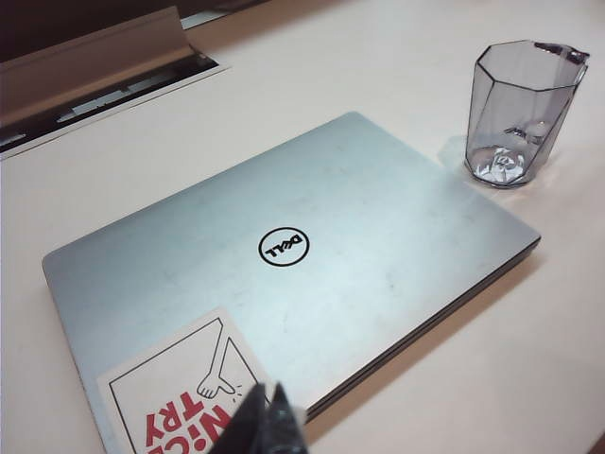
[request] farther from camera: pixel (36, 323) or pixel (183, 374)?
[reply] pixel (36, 323)
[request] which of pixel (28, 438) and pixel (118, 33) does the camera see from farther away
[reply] pixel (118, 33)
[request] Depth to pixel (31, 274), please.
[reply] 361 mm
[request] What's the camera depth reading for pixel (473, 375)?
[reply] 278 mm
